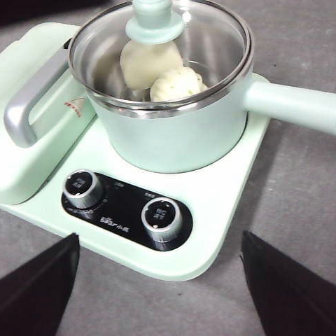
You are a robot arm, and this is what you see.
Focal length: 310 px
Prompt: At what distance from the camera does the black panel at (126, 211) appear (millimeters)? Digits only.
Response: 292

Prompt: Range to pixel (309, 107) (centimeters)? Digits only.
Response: 25.2

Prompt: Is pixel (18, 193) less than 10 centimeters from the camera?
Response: No

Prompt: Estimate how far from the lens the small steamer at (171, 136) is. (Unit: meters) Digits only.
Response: 0.265

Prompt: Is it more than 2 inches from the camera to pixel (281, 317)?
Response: Yes

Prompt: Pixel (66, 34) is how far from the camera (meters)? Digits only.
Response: 0.422

